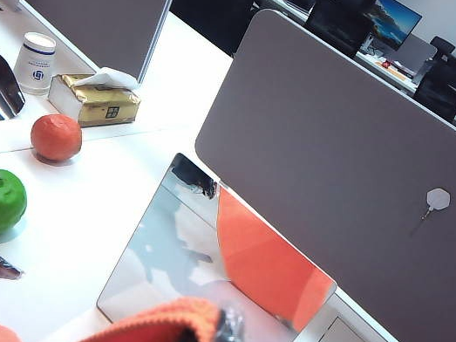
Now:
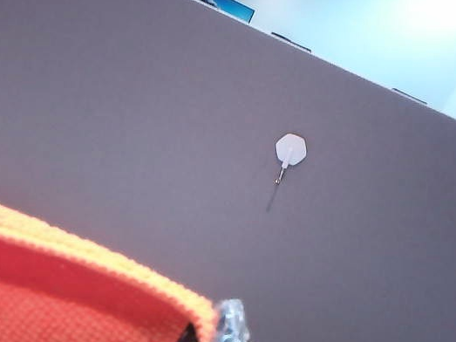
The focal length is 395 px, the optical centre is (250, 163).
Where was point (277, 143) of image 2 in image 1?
[429, 192]
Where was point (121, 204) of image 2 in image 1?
[308, 205]
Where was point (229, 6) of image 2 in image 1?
[398, 12]
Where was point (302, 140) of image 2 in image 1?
[448, 194]
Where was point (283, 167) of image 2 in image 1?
[429, 210]
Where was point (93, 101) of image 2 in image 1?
[306, 137]
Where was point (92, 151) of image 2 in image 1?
[297, 167]
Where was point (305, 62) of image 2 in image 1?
out of view
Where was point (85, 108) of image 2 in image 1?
[299, 140]
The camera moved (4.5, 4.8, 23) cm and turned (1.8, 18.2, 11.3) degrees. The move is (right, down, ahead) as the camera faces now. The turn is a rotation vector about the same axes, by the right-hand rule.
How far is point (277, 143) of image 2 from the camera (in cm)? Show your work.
In image 1: (429, 192)
Lens distortion: small
With the camera's turn undone = (429, 192) rotated by (-1.8, -18.2, -11.3) degrees = (297, 181)
Parallax in y = 181 - 143 = 38 px
Pixels from centre = 181 - 163 = 18 px
Depth = (focal length * move down - pixels from centre * move ahead) / parallax = (395 * 4.8 - 18 * 23) / 38 = (1896 - 414) / 38 = 1482 / 38 = 39.0 cm
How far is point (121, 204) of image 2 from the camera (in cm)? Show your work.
In image 1: (308, 205)
Lens distortion: small
With the camera's turn undone = (308, 205) rotated by (-1.8, -18.2, -11.3) degrees = (191, 218)
Parallax in x = 191 - 121 = 70 px
Pixels from centre = 191 - 250 = -59 px
Depth = (focal length * move right - pixels from centre * move ahead) / parallax = (395 * 4.5 - (-59) * 23) / 70 = (1777.5 - (-1357)) / 70 = 3134.5 / 70 = 44.8 cm
